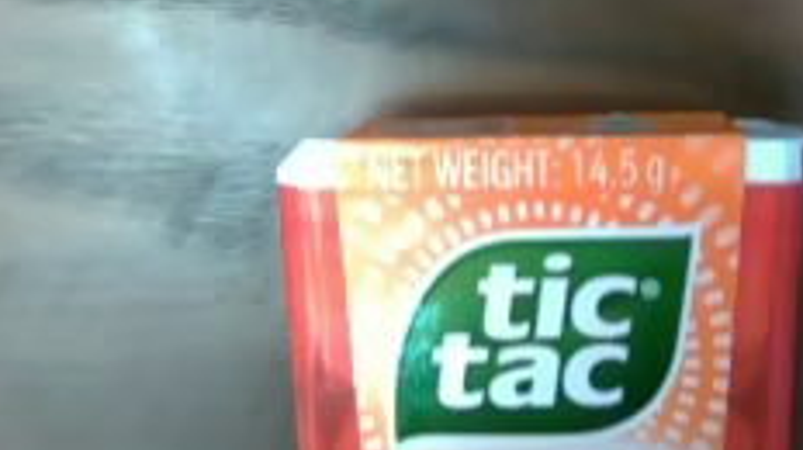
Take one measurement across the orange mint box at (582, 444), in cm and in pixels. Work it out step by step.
True size ≈ 3.4 cm
Opposite edges: (302, 444), (787, 444)
Size in the image = 787 − 302 = 485 px
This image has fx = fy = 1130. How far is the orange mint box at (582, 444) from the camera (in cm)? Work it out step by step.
Distance from the camera = focal length × true size / size in the image = 1130 × 3.4 / 485 = 7.9 cm
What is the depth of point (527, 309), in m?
0.077
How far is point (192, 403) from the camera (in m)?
0.117
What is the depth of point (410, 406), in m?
0.077
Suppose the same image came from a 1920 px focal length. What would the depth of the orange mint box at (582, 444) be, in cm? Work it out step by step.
Distance from the camera = focal length × true size / size in the image = 1920 × 3.4 / 485 = 13.5 cm
